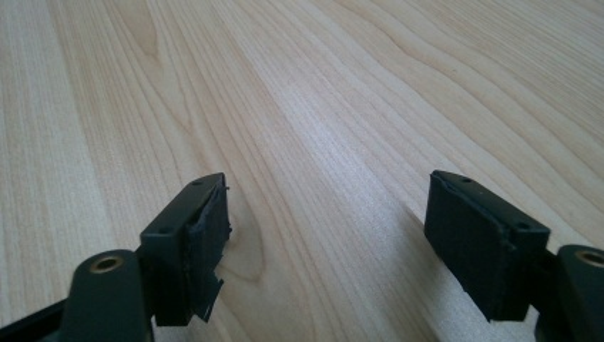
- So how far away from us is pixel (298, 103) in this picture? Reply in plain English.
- Seen from the camera, pixel (298, 103) lies at a depth of 135 millimeters.
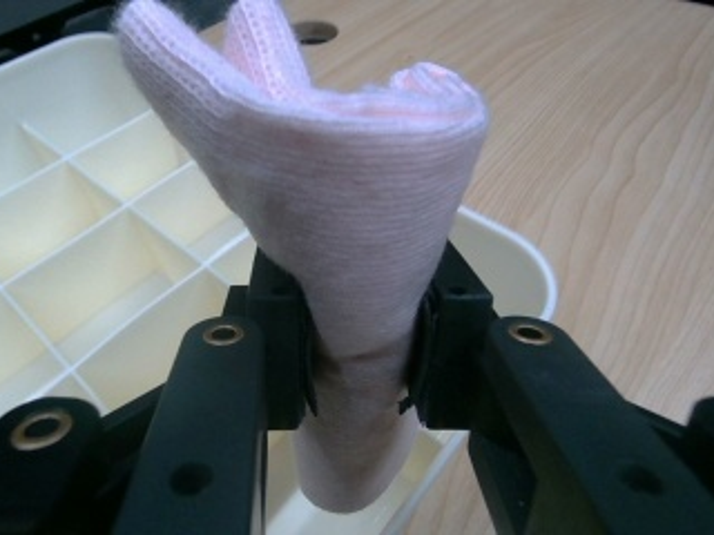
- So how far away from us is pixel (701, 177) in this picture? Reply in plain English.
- Seen from the camera, pixel (701, 177) lies at a depth of 316 millimeters.
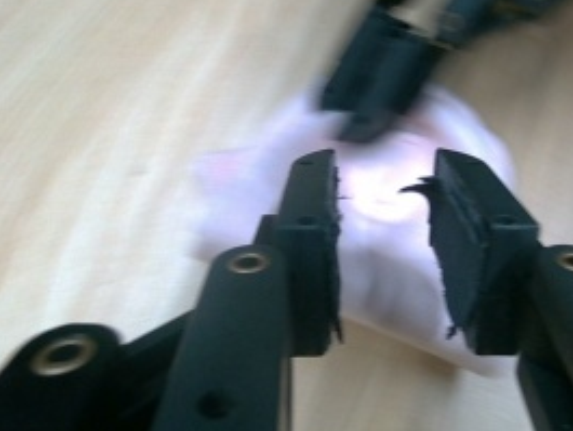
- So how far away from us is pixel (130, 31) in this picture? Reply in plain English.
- Seen from the camera, pixel (130, 31) lies at a depth of 201 millimeters.
